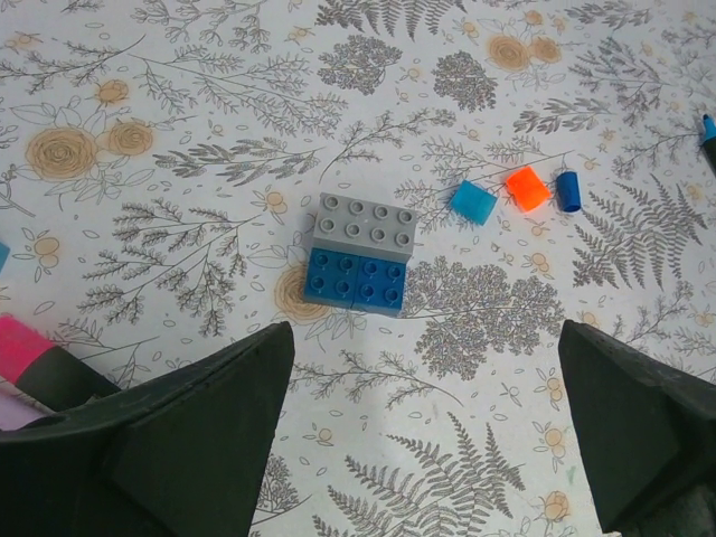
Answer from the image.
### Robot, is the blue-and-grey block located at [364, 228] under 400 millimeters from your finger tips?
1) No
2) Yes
2)

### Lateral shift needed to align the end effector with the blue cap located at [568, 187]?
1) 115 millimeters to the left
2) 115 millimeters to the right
2)

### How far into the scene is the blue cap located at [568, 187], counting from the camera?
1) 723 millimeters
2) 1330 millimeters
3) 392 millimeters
3)

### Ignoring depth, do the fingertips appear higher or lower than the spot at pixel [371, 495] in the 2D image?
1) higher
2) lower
1)

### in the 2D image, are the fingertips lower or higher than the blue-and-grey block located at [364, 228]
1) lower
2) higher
1)

